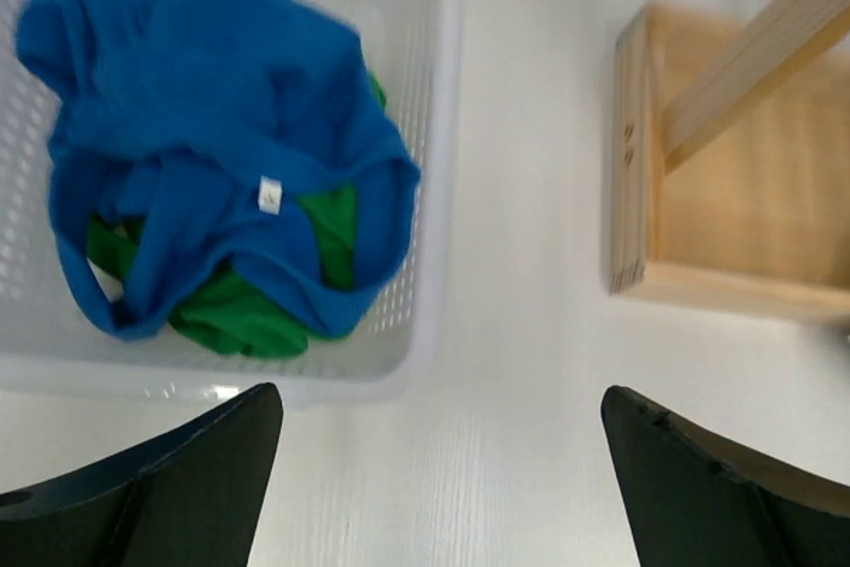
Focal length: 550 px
(1) Determine how far the end effector tips are from the white perforated basket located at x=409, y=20. (in inches)
Solution: 13.6 inches.
(2) Is the target, the blue cloth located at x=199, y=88, left or right of where the fingers are?
Solution: Left.
(3) From the tips of the fingers, how far forward along the approach axis is the blue cloth (inches)?
Solution: 7.7 inches.
